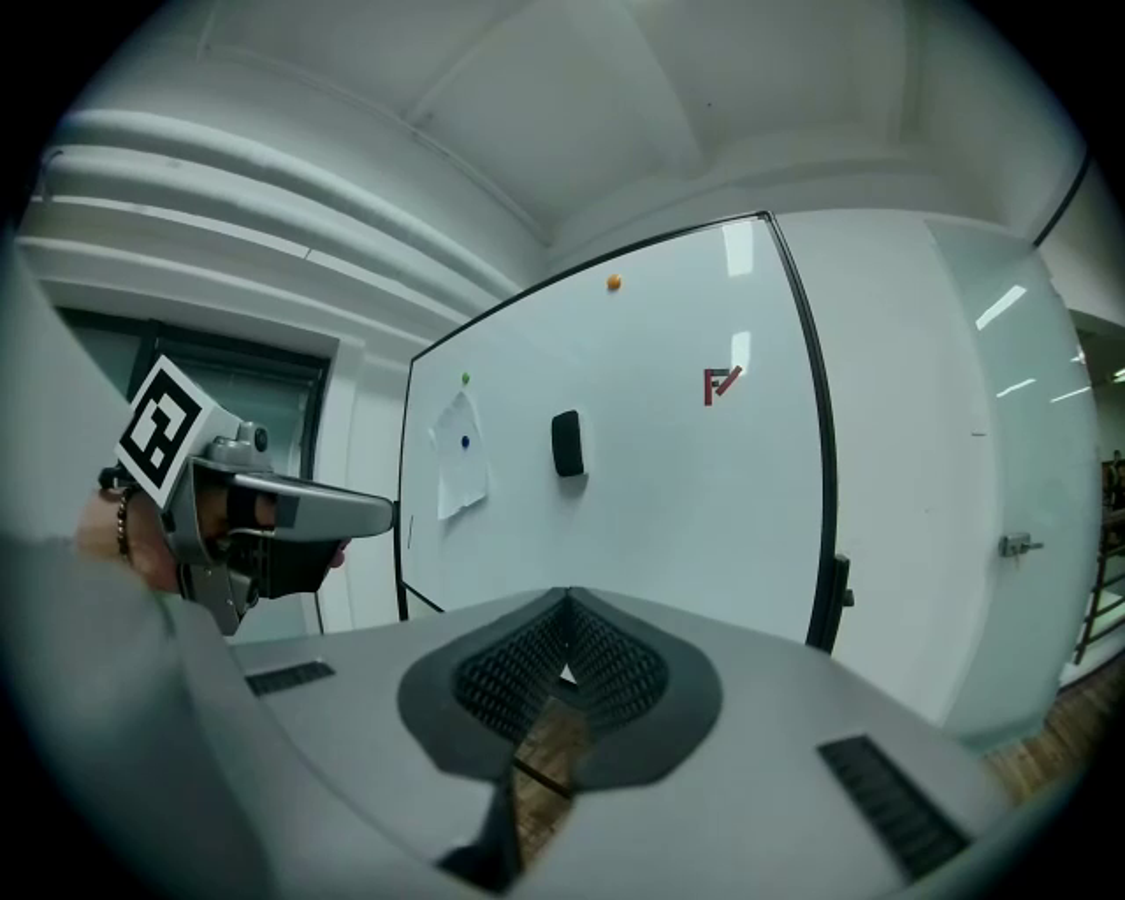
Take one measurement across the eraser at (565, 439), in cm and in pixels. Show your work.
True size ~ 11.5 cm
Opposite edges: (563, 412), (570, 477)
Size in pixels = sqrt((570 - 563)**2 + (477 - 412)**2) = 65 px
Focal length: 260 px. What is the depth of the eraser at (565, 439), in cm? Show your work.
Distance from the camera = focal length * true size / size in pixels = 260 * 11.5 / 65 = 46.0 cm
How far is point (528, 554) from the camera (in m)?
0.528
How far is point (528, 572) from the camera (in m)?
0.524
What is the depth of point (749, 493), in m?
0.322
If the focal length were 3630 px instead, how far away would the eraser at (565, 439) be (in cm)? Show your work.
Distance from the camera = focal length * true size / size in pixels = 3630 * 11.5 / 65 = 642.2 cm
